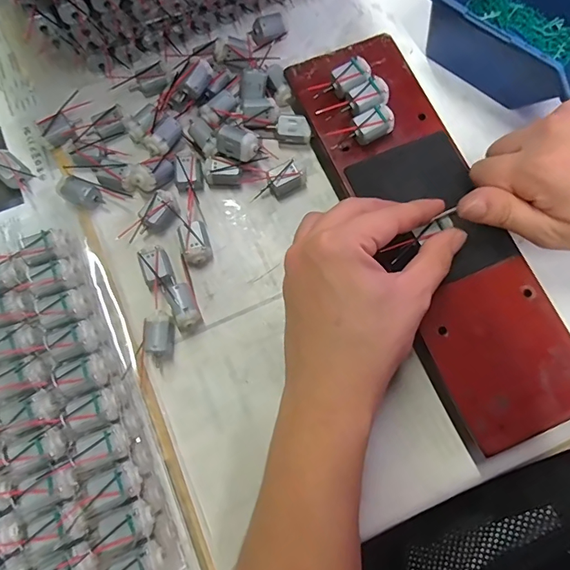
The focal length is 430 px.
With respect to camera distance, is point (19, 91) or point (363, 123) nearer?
point (363, 123)

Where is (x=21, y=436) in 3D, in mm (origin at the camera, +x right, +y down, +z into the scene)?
(-149, 86, 245)

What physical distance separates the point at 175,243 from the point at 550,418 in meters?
0.266

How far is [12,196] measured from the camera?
1.059 ft

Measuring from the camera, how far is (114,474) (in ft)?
0.791

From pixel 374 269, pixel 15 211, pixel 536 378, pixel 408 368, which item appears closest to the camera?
pixel 374 269

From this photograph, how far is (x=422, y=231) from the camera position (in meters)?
0.267

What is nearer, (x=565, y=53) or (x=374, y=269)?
(x=374, y=269)

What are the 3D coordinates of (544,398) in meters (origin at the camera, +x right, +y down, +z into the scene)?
(0.154, 0.067, 0.257)

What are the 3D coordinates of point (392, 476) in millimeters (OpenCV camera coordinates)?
(68, 122, 275)

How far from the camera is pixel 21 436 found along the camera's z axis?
245 millimetres

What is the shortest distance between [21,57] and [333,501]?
15.79 inches

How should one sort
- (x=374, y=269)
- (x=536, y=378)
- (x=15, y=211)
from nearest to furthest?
(x=374, y=269)
(x=536, y=378)
(x=15, y=211)

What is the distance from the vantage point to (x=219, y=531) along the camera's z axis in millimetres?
265

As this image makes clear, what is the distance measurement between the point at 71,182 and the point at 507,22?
0.361 meters

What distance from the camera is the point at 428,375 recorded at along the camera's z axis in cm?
28.7

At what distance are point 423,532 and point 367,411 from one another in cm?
20.1

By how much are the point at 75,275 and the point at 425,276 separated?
21.8 centimetres

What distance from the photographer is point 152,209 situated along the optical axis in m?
0.302

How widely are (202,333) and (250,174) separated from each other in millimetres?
123

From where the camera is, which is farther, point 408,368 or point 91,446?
point 408,368

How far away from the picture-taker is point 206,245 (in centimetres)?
30.0

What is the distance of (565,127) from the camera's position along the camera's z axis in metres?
0.233
